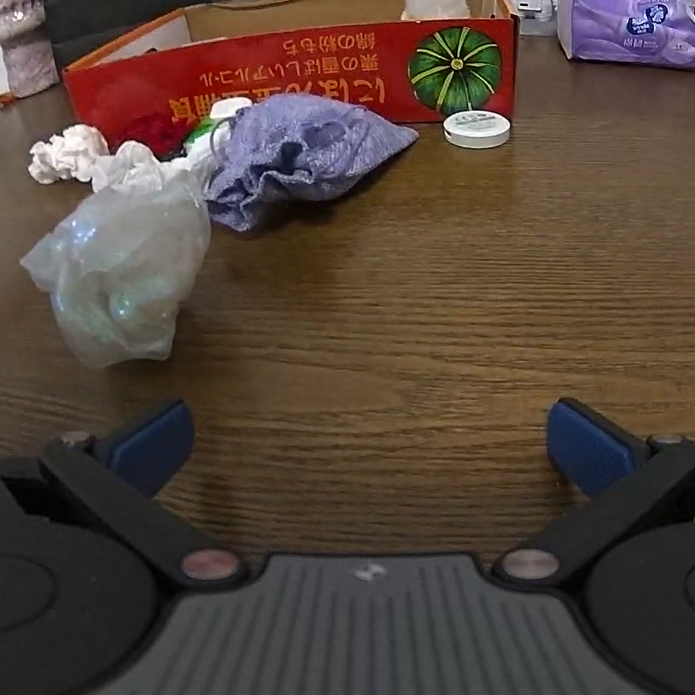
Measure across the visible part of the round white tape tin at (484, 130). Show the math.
Real size ≈ 3.9 cm
Endpoints: (443, 130), (509, 130)
Size in pixels = 509 - 443 = 66 px
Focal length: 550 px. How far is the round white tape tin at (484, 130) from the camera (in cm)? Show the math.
Depth = focal length * real size / size in pixels = 550 * 3.9 / 66 = 32.5 cm
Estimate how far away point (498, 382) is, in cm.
17.2
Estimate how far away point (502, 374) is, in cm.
17.4
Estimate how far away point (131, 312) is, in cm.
16.7
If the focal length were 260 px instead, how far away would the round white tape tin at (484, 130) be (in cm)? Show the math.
Depth = focal length * real size / size in pixels = 260 * 3.9 / 66 = 15.4 cm
